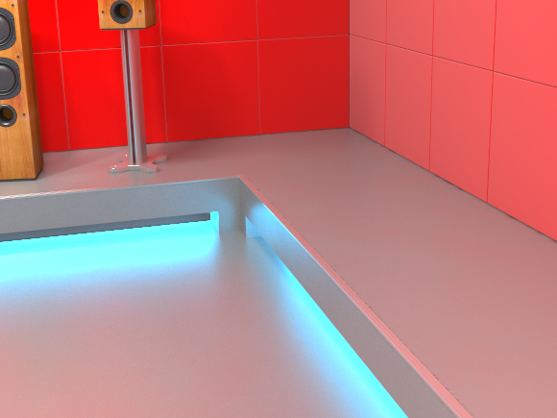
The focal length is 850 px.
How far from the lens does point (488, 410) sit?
72.7 inches

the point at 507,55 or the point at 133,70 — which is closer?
the point at 507,55

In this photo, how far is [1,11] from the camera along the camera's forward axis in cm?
349

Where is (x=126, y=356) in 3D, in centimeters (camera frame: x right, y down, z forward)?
(-47, 46, 265)

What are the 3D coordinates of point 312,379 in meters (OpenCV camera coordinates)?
(0.10, 0.49, 2.50)

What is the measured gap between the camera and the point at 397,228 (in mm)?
3006

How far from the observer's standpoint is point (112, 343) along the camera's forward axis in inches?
108

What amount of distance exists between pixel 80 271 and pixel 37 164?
2.27 ft

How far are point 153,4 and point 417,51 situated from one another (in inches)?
46.7

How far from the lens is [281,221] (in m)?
3.10

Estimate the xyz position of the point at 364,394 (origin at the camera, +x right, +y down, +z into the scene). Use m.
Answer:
(0.24, 0.52, 2.41)

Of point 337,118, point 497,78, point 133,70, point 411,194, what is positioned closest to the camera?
point 497,78

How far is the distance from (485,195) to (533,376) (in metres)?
1.37

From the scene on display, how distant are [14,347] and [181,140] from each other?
190 centimetres

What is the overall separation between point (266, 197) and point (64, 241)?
95cm

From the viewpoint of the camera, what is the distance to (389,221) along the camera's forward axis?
121 inches

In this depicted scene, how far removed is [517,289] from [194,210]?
163cm

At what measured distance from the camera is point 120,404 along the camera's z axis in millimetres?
2376

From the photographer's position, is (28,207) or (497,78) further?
(28,207)

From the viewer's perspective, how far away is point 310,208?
325 cm

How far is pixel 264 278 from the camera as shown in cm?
325

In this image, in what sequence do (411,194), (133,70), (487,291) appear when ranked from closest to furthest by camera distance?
(487,291)
(411,194)
(133,70)

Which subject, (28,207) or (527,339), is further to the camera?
(28,207)
